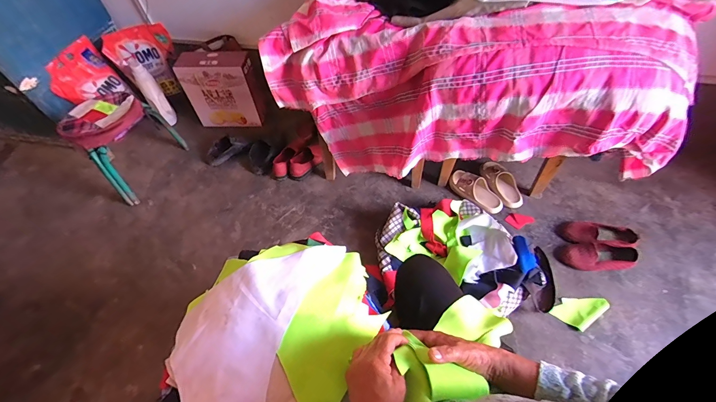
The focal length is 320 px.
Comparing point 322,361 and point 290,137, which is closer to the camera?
point 322,361

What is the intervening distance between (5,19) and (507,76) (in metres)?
1.658

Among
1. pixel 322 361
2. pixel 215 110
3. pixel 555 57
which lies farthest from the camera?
pixel 215 110

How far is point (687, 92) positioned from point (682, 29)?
0.559 ft

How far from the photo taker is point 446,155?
993 millimetres

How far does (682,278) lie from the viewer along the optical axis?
101.0cm

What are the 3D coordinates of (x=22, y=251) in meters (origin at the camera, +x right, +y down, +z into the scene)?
(-1.204, 0.183, 1.164)

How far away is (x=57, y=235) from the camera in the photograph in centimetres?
119.3

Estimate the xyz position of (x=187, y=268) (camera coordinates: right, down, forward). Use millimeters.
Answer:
(-583, 230, 1107)

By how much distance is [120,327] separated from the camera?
0.997 m

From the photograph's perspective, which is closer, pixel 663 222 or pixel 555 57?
pixel 555 57

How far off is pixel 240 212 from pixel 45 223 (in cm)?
72.7

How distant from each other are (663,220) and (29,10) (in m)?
2.413

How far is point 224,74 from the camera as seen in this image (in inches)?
51.36

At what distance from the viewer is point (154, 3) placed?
1.308m

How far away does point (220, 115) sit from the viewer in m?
1.457

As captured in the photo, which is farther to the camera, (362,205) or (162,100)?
(162,100)

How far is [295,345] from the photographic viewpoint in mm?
475

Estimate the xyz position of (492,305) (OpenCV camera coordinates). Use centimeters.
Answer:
(37.7, 29.3, 90.9)

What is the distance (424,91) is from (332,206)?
57.2 centimetres

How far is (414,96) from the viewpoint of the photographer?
919mm

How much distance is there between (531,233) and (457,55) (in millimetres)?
685

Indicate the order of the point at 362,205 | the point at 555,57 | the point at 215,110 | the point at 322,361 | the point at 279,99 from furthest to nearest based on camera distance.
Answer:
the point at 215,110
the point at 362,205
the point at 279,99
the point at 555,57
the point at 322,361
